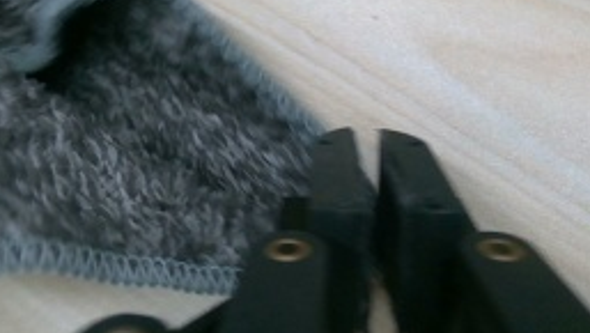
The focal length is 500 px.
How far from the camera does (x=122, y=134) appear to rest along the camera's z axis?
0.102 m

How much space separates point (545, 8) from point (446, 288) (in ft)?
0.289

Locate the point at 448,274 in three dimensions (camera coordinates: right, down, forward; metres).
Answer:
(0.023, 0.016, 0.075)

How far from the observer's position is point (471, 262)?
67 mm

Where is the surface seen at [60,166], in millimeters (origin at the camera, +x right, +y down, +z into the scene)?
(-43, 0, 95)

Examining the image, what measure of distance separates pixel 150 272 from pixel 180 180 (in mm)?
18

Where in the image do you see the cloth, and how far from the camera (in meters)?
(44,138), 0.096 meters

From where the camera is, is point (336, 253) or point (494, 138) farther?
point (494, 138)

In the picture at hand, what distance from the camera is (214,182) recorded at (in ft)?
0.322

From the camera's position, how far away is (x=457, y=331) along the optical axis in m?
0.074

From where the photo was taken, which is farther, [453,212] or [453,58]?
[453,58]

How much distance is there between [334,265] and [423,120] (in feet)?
0.192

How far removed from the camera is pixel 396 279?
0.079 m

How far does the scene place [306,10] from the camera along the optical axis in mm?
132

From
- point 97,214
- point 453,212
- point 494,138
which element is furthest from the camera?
point 494,138

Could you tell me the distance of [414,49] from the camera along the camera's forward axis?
12.5 cm

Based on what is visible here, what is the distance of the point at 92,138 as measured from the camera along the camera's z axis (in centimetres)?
9.8

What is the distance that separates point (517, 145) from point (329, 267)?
6.6 cm
